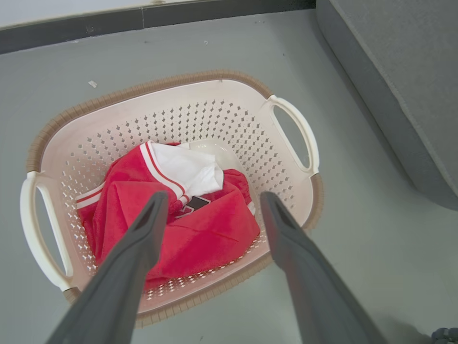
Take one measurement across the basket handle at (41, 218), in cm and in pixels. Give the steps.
Physical size ~ 10.4 cm
Edge pixels: (31, 171), (55, 285)
Apparent size = sqrt((55 - 31)**2 + (285 - 171)**2) = 116 px
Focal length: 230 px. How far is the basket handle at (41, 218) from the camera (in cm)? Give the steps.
Distance from the camera = focal length * physical size / apparent size = 230 * 10.4 / 116 = 20.6 cm
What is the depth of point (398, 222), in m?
0.453
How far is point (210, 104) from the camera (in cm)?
31.9
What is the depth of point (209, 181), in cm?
29.8
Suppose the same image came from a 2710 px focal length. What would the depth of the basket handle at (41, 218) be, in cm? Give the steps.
Distance from the camera = focal length * physical size / apparent size = 2710 * 10.4 / 116 = 243.0 cm
